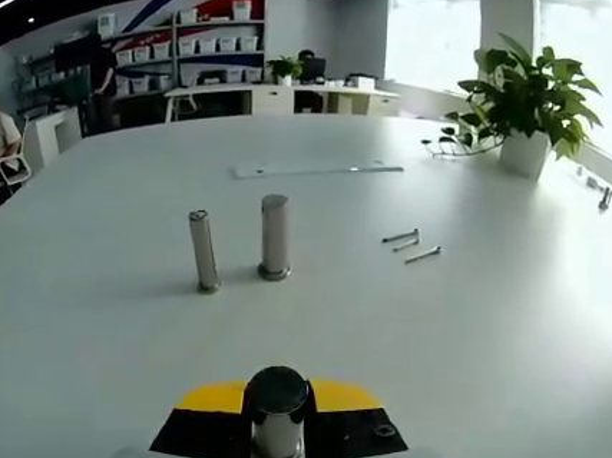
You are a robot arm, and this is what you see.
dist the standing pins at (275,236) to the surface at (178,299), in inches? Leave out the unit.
3.4
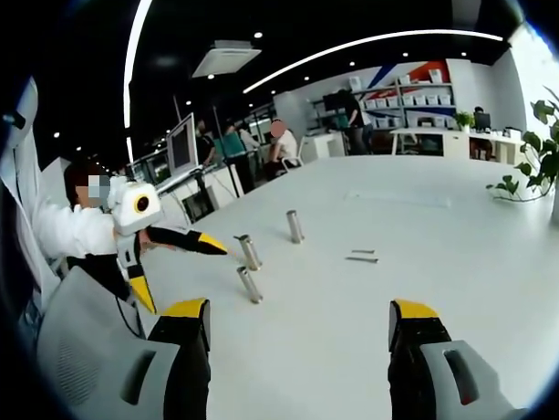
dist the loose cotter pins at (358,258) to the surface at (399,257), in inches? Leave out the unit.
2.7
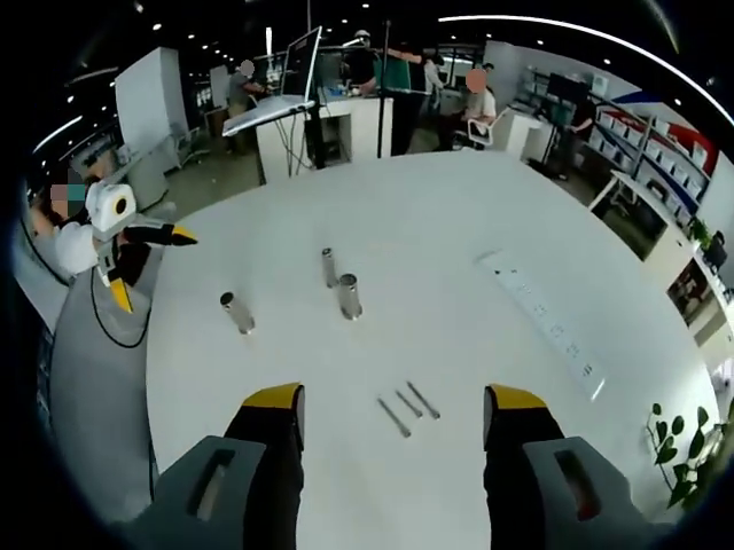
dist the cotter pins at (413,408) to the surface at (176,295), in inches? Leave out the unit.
16.3
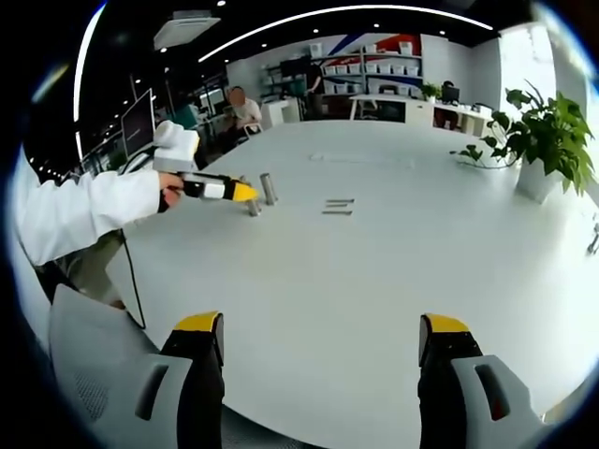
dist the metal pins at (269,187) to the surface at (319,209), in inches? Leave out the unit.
4.2
